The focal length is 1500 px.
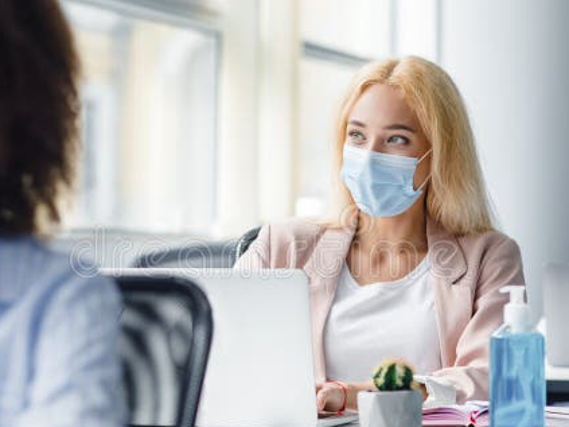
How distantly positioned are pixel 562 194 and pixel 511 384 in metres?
4.57

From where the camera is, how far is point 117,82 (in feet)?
19.6

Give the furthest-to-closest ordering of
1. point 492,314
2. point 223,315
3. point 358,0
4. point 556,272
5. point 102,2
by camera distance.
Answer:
point 358,0 > point 102,2 > point 556,272 > point 492,314 > point 223,315

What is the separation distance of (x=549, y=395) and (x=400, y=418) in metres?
1.52

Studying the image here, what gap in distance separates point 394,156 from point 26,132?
1444 millimetres

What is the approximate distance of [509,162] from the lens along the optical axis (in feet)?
21.4

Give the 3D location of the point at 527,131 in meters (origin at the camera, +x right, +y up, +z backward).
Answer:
(1.05, 0.35, -6.50)

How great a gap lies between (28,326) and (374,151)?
151 cm

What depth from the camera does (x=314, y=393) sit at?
224 centimetres

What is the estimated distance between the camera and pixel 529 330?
196 cm

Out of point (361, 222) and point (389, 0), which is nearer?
point (361, 222)

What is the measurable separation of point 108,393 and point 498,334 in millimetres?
819

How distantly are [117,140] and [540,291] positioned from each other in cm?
191

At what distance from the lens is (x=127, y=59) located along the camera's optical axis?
19.5ft

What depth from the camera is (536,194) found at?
6507 mm

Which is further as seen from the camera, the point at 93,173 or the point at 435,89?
the point at 93,173

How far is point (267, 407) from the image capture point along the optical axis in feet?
7.36

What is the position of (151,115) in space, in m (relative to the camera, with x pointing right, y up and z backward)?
(-0.55, 0.40, -6.14)

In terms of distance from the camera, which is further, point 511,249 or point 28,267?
point 511,249

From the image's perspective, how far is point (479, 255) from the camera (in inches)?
110

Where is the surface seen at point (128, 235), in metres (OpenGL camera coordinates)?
(-0.59, -0.08, -5.67)

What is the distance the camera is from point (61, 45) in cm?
145

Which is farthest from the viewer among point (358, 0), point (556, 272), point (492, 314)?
point (358, 0)
